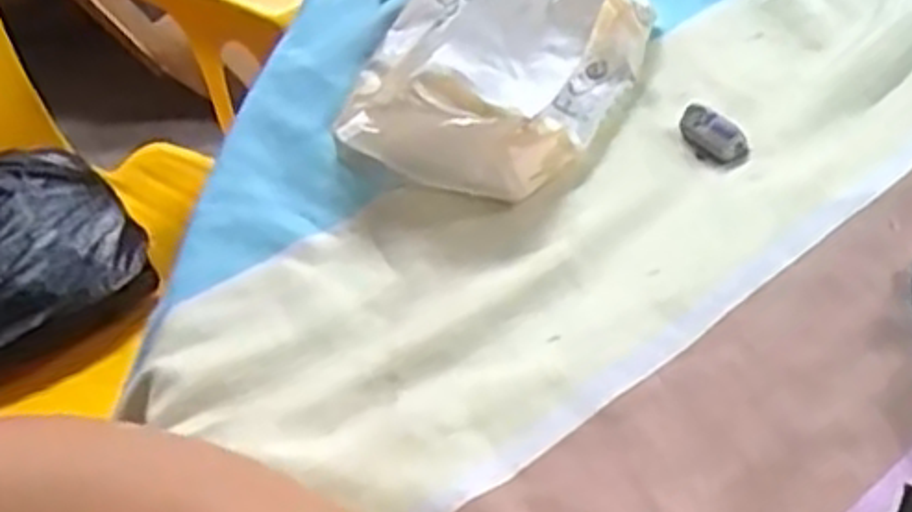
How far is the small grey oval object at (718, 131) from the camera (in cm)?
43.8
